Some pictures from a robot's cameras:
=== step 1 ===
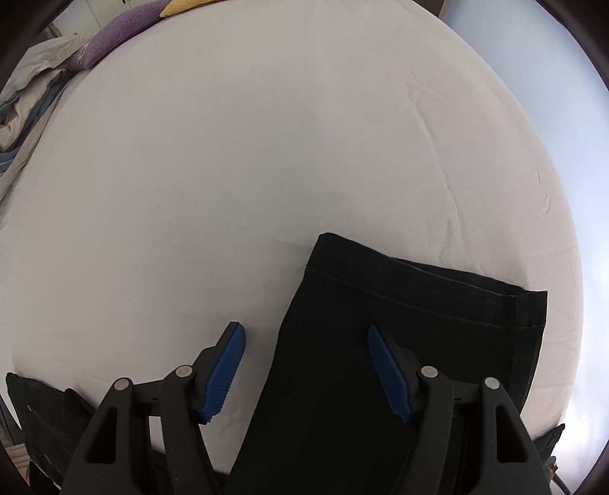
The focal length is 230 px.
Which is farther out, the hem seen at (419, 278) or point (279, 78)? Point (279, 78)
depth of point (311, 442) 4.5 inches
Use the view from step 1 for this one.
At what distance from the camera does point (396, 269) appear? 5.0 inches
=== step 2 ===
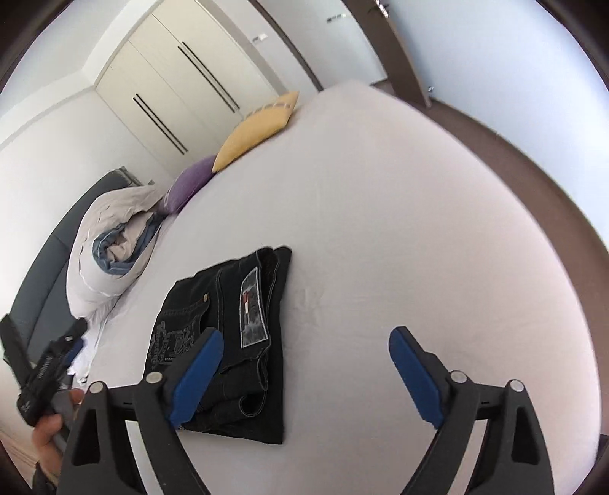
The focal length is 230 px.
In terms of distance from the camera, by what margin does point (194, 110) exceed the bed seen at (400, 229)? 64.0 inches
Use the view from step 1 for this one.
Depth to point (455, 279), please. 5.1 inches
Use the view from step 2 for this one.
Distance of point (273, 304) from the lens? 9.1 inches
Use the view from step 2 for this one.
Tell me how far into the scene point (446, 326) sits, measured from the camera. 5.8 inches
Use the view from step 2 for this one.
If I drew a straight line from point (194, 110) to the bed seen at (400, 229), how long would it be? 101.4 inches
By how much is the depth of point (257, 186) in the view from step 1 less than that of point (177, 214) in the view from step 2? 34.1 inches
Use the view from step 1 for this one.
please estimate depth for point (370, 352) 4.4 inches
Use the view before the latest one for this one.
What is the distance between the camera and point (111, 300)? 5.1 inches
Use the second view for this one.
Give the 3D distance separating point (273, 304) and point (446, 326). 6.4 inches
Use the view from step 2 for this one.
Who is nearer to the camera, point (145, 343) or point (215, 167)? Point (145, 343)
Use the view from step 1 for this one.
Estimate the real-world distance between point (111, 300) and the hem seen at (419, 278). 8.5 inches
